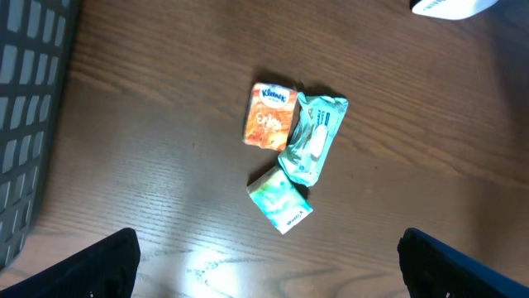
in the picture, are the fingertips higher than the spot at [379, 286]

Yes.

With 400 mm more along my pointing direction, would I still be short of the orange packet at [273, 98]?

no

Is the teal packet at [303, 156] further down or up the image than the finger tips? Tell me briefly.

In the image, the teal packet at [303, 156] appears further up.

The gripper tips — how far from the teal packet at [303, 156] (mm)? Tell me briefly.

239 mm, roughly.

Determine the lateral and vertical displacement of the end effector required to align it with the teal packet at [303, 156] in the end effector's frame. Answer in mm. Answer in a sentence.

It's 45 mm right and 79 mm down in the gripper's frame.

